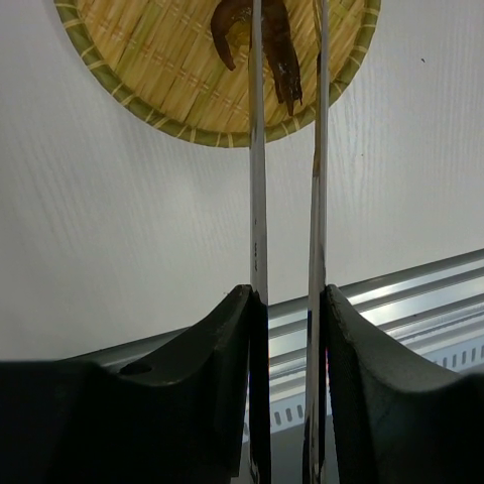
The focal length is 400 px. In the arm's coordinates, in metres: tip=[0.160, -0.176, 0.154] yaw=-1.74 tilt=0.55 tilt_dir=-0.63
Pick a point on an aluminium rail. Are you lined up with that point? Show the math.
Aluminium rail: at (460, 291)
Going straight down, the gripper lands at: (235, 196)
Offset right in the image ≈ 0.204 m
Offset up in the image ≈ -0.107 m
Image right, in the arm's axes = (cos(yaw), sin(yaw)) = (cos(-1.74), sin(-1.74)) = (-0.168, -0.986)
Image up, in the arm's axes = (-sin(yaw), cos(yaw)) = (0.986, -0.168)
Move = offset right × image right + offset up × image up = 0.204 × (-0.168, -0.986) + (-0.107) × (0.986, -0.168) = (-0.140, -0.183) m
New position = tip + move = (0.160, -0.176) + (-0.140, -0.183) = (0.020, -0.359) m
Distance to move = √((-0.140)² + (-0.183)²) = 0.230 m
Lined up (within 0.02 m)? 0.230 ≥ 0.02, so no
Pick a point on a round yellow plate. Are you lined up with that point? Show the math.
Round yellow plate: at (157, 49)
Going straight down, the gripper lands at: (235, 196)
Offset right in the image ≈ -0.040 m
Offset up in the image ≈ 0.093 m
Image right, in the arm's axes = (cos(yaw), sin(yaw)) = (cos(-1.74), sin(-1.74)) = (-0.168, -0.986)
Image up, in the arm's axes = (-sin(yaw), cos(yaw)) = (0.986, -0.168)
Move = offset right × image right + offset up × image up = -0.040 × (-0.168, -0.986) + 0.093 × (0.986, -0.168) = (0.098, 0.024) m
New position = tip + move = (0.160, -0.176) + (0.098, 0.024) = (0.258, -0.152) m
Distance to move = √(0.098² + 0.024²) = 0.101 m
Lined up (within 0.02 m)? 0.101 ≥ 0.02, so no
